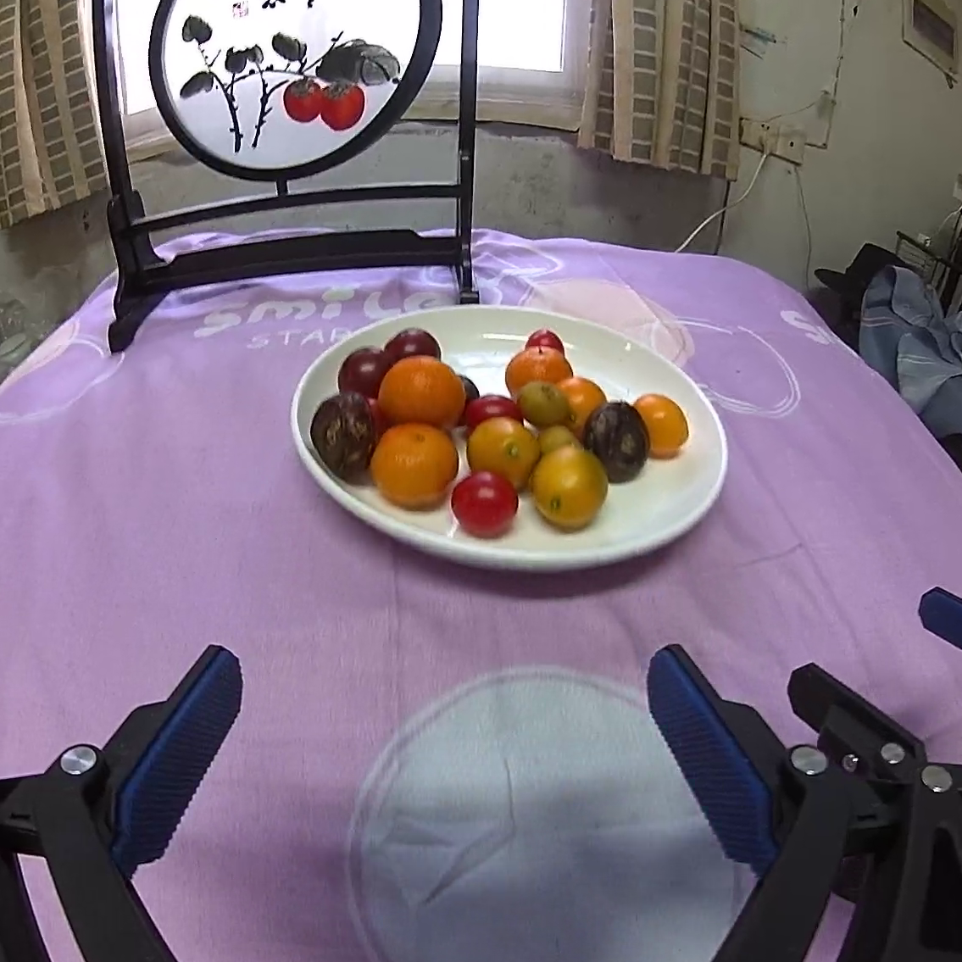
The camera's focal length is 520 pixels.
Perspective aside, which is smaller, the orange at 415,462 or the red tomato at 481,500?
The red tomato.
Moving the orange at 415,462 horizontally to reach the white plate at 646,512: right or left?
Right.
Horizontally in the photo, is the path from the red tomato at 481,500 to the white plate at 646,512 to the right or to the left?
Right.
